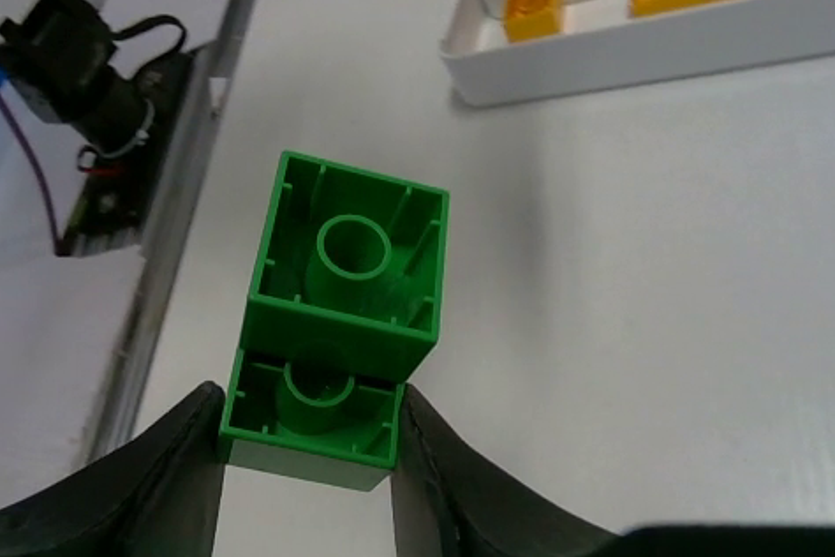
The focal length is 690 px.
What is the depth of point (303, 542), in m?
0.347
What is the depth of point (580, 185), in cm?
36.8
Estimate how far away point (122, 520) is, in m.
0.078
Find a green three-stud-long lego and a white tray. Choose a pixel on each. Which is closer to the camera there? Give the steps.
Green three-stud-long lego: pixel (347, 277), depth: about 12.0 cm
White tray: pixel (793, 22), depth: about 32.1 cm
Depths: 12.0 < 32.1
Answer: green three-stud-long lego
